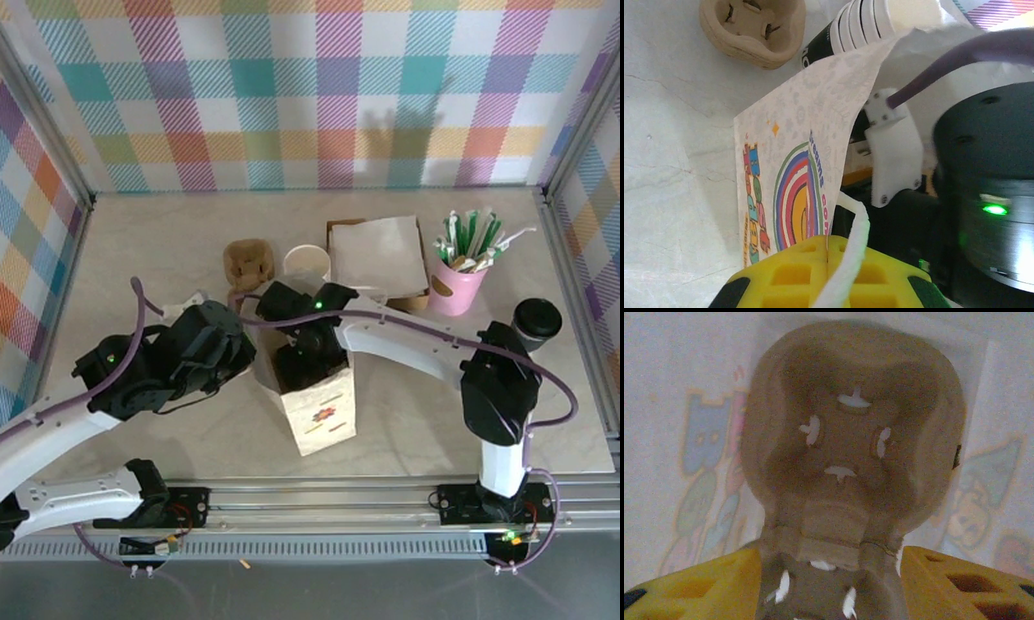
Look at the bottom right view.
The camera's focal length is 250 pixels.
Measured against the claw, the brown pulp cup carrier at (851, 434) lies right.
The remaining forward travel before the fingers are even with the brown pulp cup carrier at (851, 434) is 7 cm.
